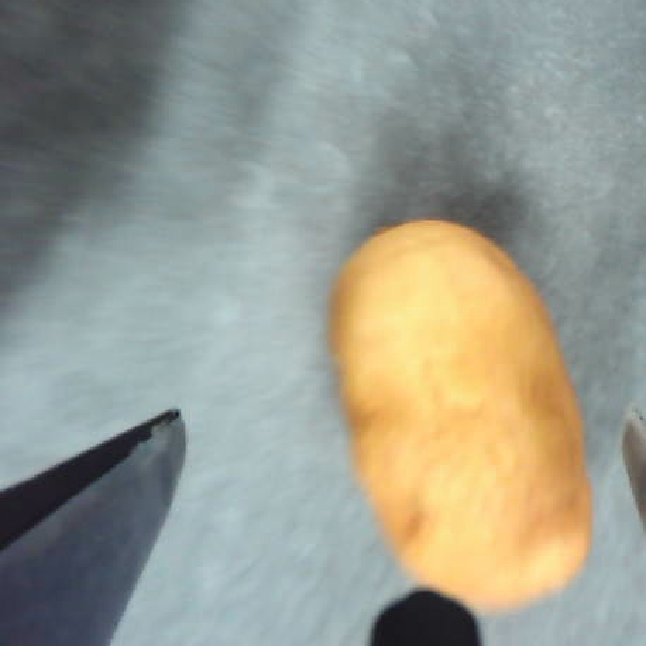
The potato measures 5 centimeters across.
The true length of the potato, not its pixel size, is 9 centimeters.
